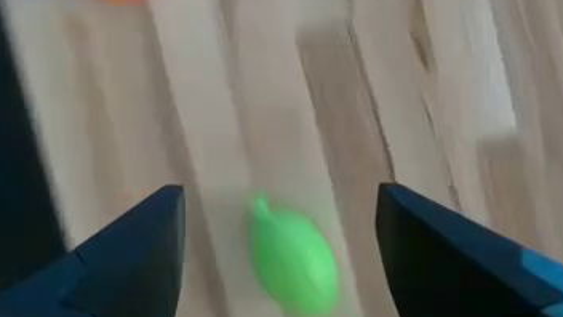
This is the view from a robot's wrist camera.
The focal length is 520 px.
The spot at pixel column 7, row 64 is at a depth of 32.8 centimetres.
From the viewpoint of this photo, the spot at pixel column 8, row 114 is 33.3 centimetres away.
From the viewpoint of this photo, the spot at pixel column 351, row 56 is 34.9 centimetres away.
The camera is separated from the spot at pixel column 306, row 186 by 35.6 centimetres.
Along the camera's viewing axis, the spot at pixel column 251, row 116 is 34.7 centimetres out.
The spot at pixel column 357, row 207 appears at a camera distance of 36.1 centimetres.
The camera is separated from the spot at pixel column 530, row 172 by 36.9 centimetres.
